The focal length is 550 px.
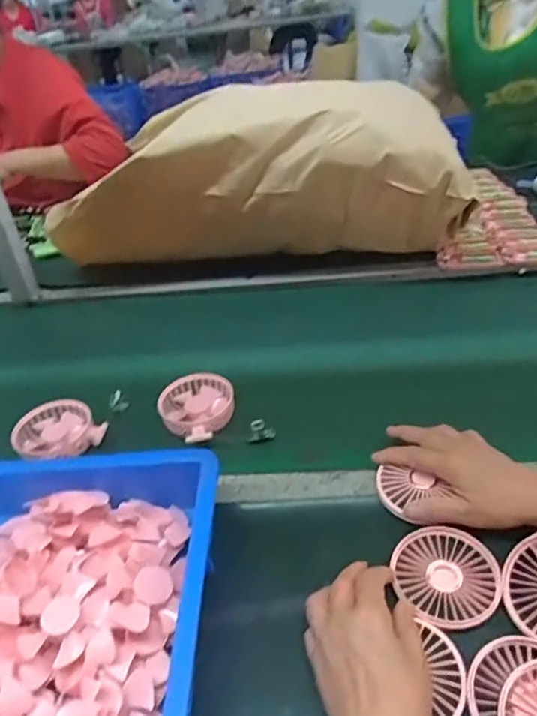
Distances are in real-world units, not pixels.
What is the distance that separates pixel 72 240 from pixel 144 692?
0.73 m

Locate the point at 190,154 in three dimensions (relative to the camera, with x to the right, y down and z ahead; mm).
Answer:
(-124, -325, 878)

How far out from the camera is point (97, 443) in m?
0.64

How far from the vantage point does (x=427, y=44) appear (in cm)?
137.5

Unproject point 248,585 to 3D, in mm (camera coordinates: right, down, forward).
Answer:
(-18, 204, 491)

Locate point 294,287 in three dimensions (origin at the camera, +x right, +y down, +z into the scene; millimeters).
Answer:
(44, -119, 928)

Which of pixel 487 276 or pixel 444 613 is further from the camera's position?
pixel 487 276

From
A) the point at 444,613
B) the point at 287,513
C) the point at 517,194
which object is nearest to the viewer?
the point at 444,613

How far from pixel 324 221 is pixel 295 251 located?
80mm

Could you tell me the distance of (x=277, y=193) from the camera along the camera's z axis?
2.848 feet

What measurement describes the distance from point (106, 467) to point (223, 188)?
1.844 feet

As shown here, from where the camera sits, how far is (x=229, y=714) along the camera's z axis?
413 mm

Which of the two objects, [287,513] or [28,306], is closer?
[287,513]

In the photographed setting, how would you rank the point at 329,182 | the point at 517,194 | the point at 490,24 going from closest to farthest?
the point at 329,182
the point at 517,194
the point at 490,24

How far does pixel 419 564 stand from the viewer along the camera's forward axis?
479mm

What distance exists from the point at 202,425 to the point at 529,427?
395mm

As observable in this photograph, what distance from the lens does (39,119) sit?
1.30m

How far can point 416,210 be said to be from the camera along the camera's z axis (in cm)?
85.0

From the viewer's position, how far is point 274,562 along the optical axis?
502 millimetres

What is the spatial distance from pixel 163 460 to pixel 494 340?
0.46 metres

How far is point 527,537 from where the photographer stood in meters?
0.47

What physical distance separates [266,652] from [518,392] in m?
0.42
